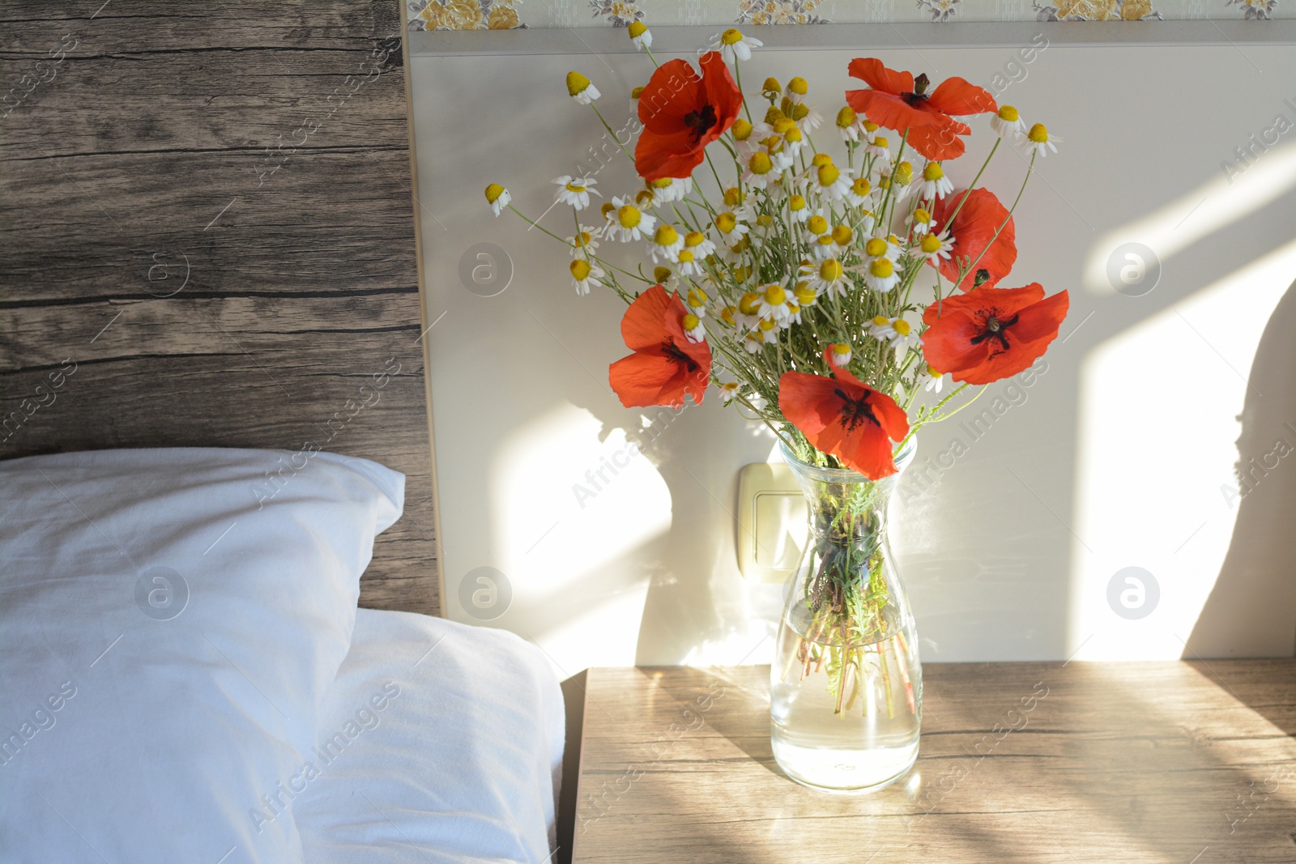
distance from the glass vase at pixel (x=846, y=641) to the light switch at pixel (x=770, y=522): 0.144 metres
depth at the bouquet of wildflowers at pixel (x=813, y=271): 0.705 metres
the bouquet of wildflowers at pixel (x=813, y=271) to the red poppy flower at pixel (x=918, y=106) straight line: 0.115 metres
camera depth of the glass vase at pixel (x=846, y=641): 0.814 metres
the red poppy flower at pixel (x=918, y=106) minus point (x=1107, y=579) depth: -0.243 metres
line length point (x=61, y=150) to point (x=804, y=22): 0.512 metres
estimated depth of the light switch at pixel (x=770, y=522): 0.936 metres
